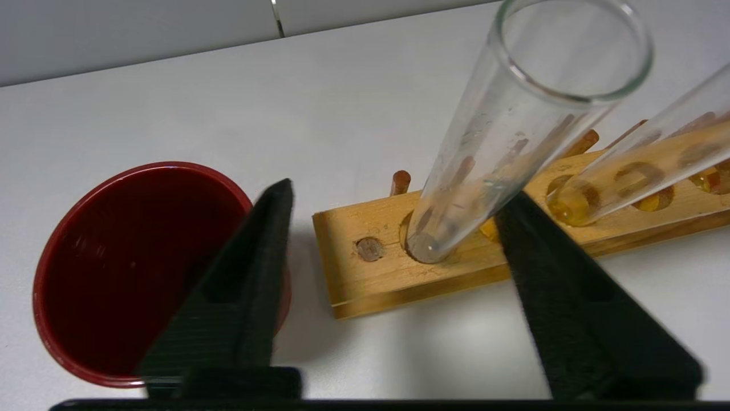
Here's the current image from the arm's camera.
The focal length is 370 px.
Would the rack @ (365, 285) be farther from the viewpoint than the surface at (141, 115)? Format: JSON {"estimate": false}
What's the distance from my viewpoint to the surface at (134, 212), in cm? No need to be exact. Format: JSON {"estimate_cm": 16}
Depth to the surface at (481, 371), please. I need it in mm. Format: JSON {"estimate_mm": 198}
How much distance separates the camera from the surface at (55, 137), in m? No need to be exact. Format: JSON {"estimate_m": 0.26}
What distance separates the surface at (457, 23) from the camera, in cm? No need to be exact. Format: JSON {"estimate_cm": 29}
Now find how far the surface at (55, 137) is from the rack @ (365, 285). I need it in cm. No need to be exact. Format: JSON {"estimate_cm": 26}
